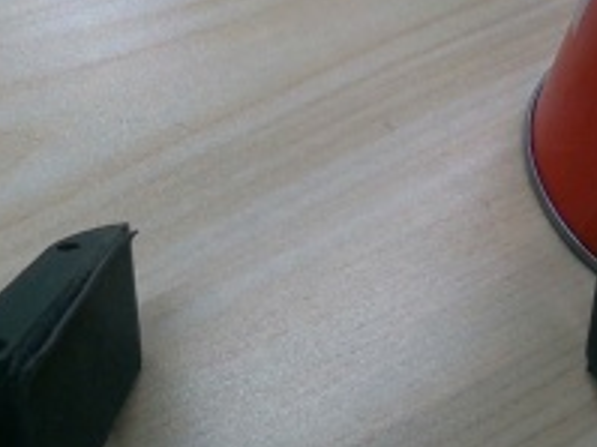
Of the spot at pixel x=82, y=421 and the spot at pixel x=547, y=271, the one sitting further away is the spot at pixel x=547, y=271.
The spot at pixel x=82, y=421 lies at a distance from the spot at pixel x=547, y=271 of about 8.1 centimeters.
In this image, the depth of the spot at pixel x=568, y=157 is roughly 10.9 centimeters.
